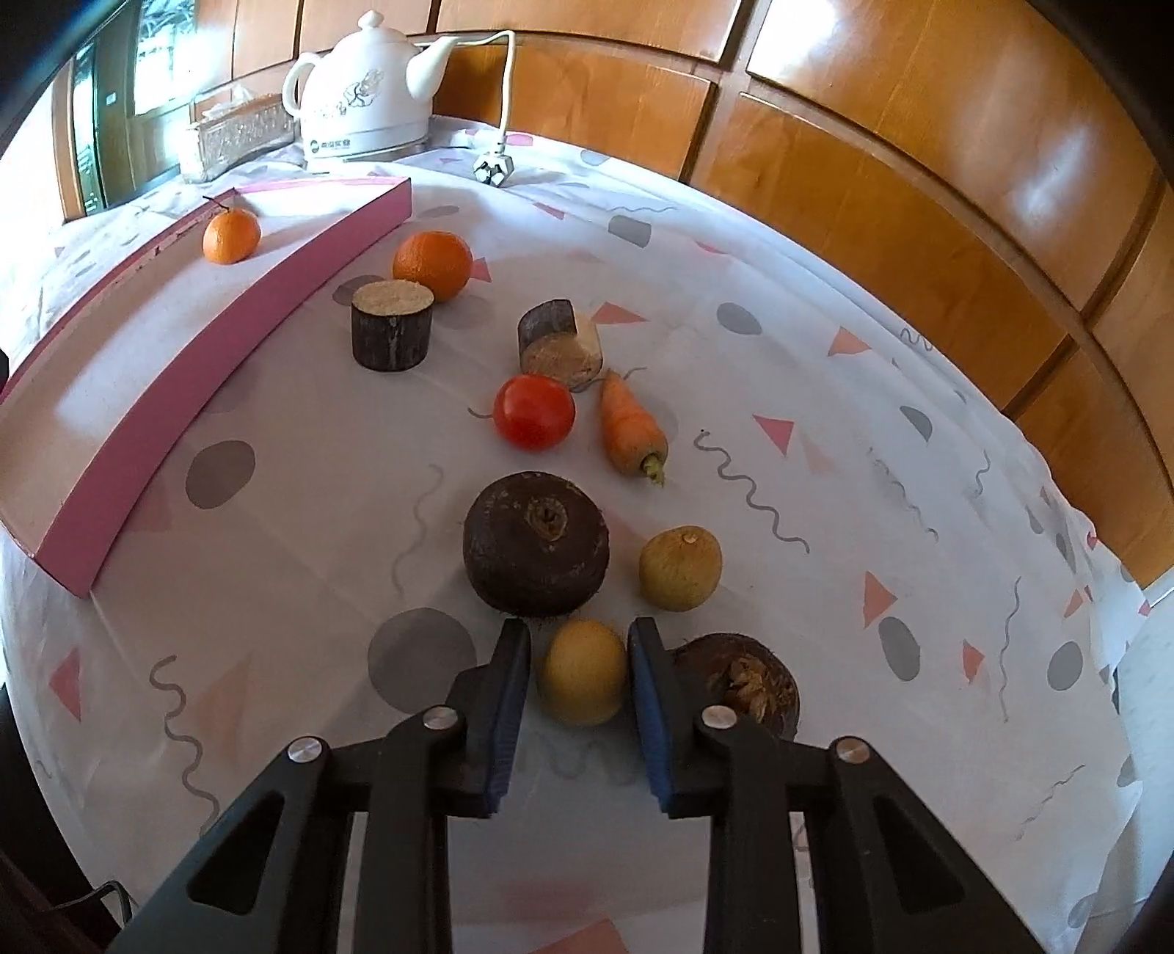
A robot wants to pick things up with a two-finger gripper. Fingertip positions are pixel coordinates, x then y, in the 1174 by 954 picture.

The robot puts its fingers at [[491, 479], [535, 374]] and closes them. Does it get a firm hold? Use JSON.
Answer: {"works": false, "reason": "blocked"}

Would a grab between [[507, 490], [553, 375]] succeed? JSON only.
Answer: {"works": false, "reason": "blocked"}

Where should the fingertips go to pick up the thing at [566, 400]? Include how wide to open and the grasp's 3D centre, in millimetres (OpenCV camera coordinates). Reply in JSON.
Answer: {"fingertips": [[473, 407], [587, 443]], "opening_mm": 43, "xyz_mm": [-17, -31, 159]}

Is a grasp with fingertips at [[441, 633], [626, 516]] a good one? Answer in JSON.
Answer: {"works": true}

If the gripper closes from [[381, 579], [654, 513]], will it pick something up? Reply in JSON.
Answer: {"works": true}

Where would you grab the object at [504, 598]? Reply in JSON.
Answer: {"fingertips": [[405, 603], [635, 510]]}

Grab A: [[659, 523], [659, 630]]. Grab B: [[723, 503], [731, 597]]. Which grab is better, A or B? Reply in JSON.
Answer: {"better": "A", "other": "slips"}

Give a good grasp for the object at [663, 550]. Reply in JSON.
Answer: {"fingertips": [[623, 663], [708, 504]]}

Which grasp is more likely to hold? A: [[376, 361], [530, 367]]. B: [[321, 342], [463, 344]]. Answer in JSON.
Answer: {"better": "B", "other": "finger_hits_object"}

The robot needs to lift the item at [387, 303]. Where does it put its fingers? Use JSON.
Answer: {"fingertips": [[329, 343], [457, 327]]}

